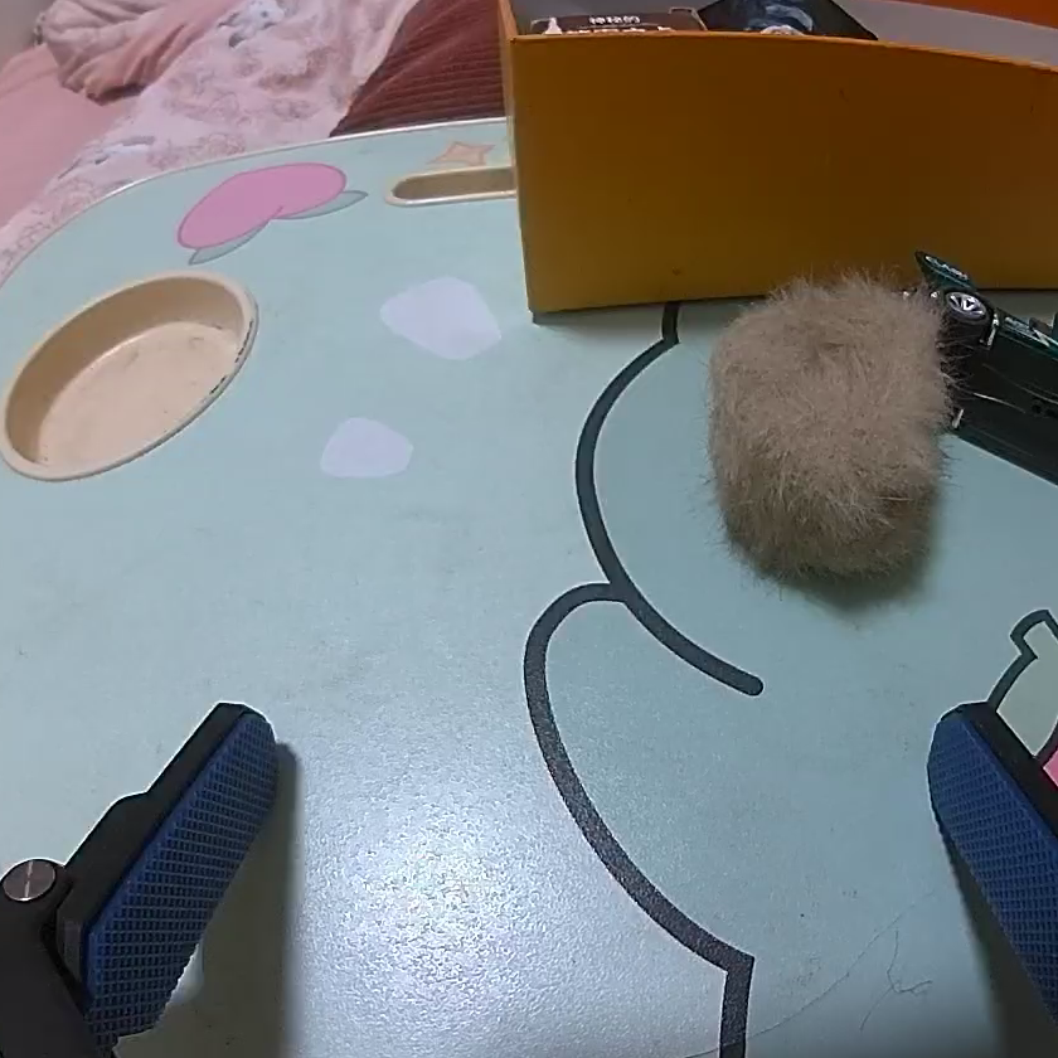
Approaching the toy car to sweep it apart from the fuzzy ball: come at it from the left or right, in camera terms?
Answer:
left
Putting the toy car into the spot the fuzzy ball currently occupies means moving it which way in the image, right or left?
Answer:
left
